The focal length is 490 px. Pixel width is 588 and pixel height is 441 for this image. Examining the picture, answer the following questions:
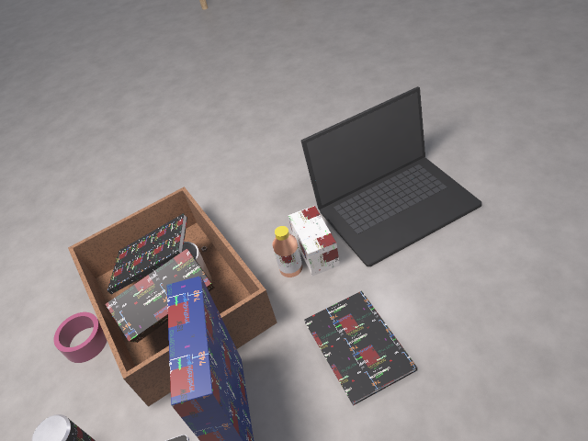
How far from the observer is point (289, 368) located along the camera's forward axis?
0.97 m

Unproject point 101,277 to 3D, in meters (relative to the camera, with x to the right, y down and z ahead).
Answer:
(-0.472, 0.141, 1.210)

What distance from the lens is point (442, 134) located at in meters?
1.38

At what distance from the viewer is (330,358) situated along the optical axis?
3.137 ft

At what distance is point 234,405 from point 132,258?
45.4cm

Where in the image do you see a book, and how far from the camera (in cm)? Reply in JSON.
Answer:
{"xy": [359, 347], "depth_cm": 96.2}

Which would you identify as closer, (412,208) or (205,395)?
(205,395)

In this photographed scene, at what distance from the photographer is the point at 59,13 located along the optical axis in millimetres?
2516

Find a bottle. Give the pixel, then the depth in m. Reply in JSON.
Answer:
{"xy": [287, 253], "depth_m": 1.061}

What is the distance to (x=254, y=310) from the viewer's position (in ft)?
3.20

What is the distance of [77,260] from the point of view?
1.10 meters

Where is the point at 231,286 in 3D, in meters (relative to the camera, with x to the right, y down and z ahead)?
(-0.142, 0.150, 1.128)

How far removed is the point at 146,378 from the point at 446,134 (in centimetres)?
99.6

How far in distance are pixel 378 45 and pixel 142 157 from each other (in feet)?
3.03

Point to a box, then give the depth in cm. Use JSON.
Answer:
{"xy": [205, 367], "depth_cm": 68.3}

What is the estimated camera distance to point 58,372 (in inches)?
41.22

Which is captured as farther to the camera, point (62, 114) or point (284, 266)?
point (62, 114)

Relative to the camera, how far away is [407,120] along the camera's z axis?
4.020ft

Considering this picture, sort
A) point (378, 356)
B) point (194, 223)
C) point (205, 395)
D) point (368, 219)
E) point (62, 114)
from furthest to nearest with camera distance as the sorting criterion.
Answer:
1. point (62, 114)
2. point (194, 223)
3. point (368, 219)
4. point (378, 356)
5. point (205, 395)

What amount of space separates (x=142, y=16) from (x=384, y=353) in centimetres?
202.1
